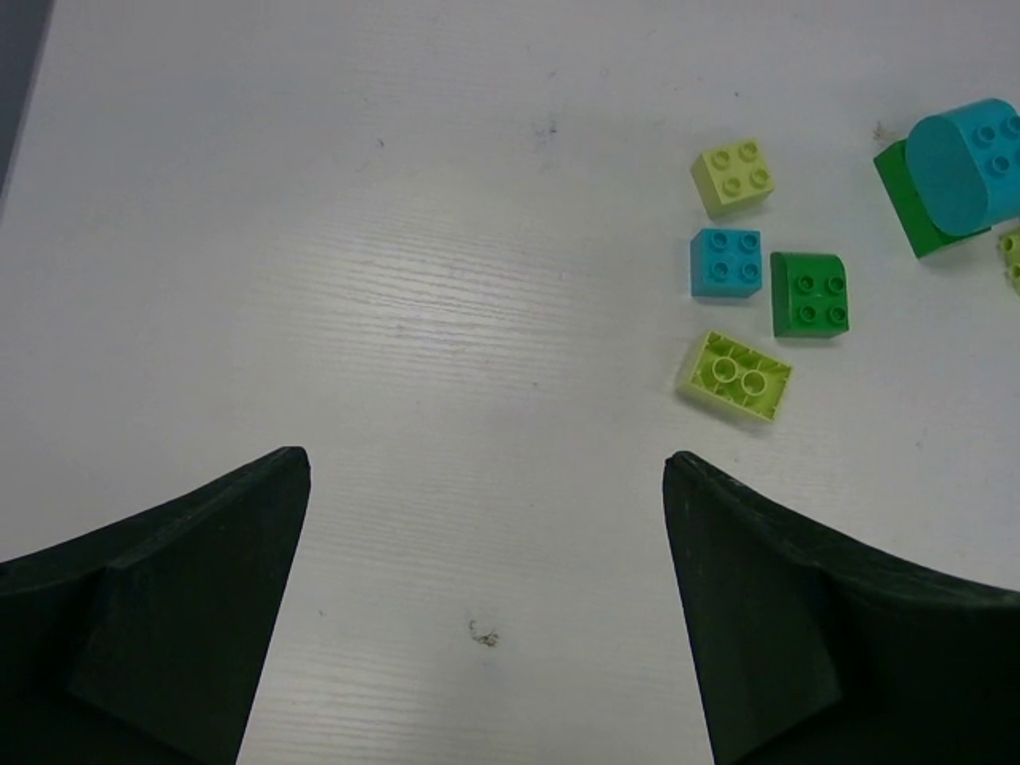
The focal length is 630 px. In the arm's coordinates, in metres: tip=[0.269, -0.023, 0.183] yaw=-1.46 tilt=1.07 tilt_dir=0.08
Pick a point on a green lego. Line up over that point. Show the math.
Green lego: pixel (808, 282)
Where the gripper would land: (473, 487)
Gap right in the picture: about 0.172 m
Gap up in the picture: about 0.105 m
Picture right, in the arm's axes = (cos(yaw), sin(yaw)) = (cos(-1.46), sin(-1.46)) = (0.111, -0.994)
Picture up, in the arm's axes = (-sin(yaw), cos(yaw)) = (0.994, 0.111)
Move = gap right * picture right + gap up * picture up = 0.172 * (0.111, -0.994) + 0.105 * (0.994, 0.111) = (0.123, -0.159) m
Goal = tip + move = (0.269, -0.023) + (0.123, -0.159) = (0.392, -0.182) m
Distance to move = sqrt(0.123^2 + (-0.159)^2) = 0.201 m
Lined up already (within 0.02 m)? 0.201 >= 0.02, so no
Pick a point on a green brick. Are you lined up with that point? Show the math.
Green brick: pixel (926, 238)
Where the gripper would land: (473, 487)
Gap right in the picture: about 0.243 m
Gap up in the picture: about 0.133 m
Picture right, in the arm's axes = (cos(yaw), sin(yaw)) = (cos(-1.46), sin(-1.46)) = (0.111, -0.994)
Picture up, in the arm's axes = (-sin(yaw), cos(yaw)) = (0.994, 0.111)
Move = gap right * picture right + gap up * picture up = 0.243 * (0.111, -0.994) + 0.133 * (0.994, 0.111) = (0.159, -0.227) m
Goal = tip + move = (0.269, -0.023) + (0.159, -0.227) = (0.428, -0.250) m
Distance to move = sqrt(0.159^2 + (-0.227)^2) = 0.277 m
Lined up (within 0.02 m)? 0.277 >= 0.02, so no
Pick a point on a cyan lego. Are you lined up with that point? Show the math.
Cyan lego: pixel (724, 254)
Where the gripper would land: (473, 487)
Gap right in the picture: about 0.127 m
Gap up in the picture: about 0.119 m
Picture right, in the arm's axes = (cos(yaw), sin(yaw)) = (cos(-1.46), sin(-1.46)) = (0.111, -0.994)
Picture up, in the arm's axes = (-sin(yaw), cos(yaw)) = (0.994, 0.111)
Move = gap right * picture right + gap up * picture up = 0.127 * (0.111, -0.994) + 0.119 * (0.994, 0.111) = (0.132, -0.113) m
Goal = tip + move = (0.269, -0.023) + (0.132, -0.113) = (0.401, -0.136) m
Distance to move = sqrt(0.132^2 + (-0.113)^2) = 0.174 m
Lined up (within 0.02 m)? 0.174 >= 0.02, so no
